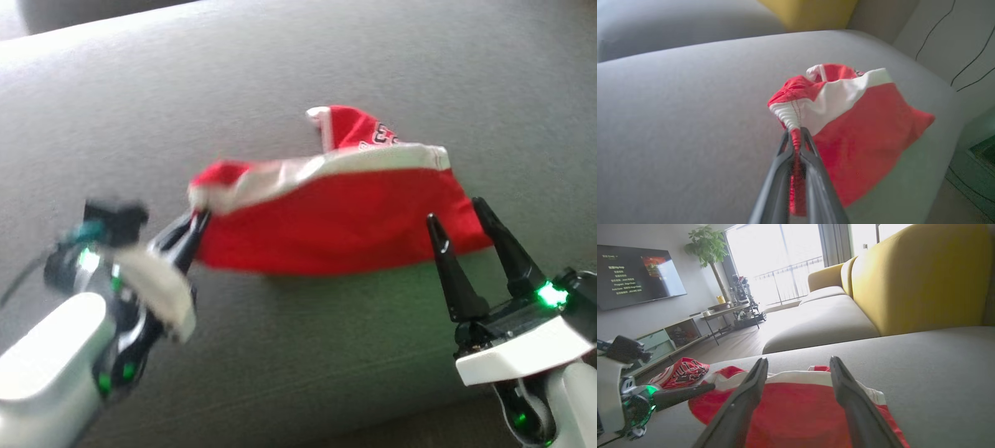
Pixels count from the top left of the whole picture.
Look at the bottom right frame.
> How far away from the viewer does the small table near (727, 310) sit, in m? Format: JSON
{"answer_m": 2.33}
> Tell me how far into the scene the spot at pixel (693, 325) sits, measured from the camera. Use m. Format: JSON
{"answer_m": 2.35}
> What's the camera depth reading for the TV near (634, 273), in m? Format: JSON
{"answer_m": 1.96}
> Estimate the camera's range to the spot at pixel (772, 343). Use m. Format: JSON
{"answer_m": 0.76}
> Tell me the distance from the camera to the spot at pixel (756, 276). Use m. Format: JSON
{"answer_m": 3.67}
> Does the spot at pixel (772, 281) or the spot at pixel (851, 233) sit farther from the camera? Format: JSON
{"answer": "spot at pixel (772, 281)"}
